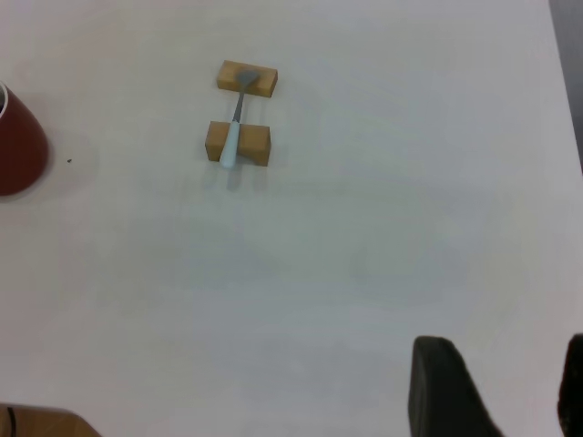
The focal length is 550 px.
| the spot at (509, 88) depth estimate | 22.4 inches |
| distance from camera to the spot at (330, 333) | 17.5 inches |
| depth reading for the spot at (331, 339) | 17.4 inches |
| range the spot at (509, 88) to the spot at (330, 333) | 12.7 inches |
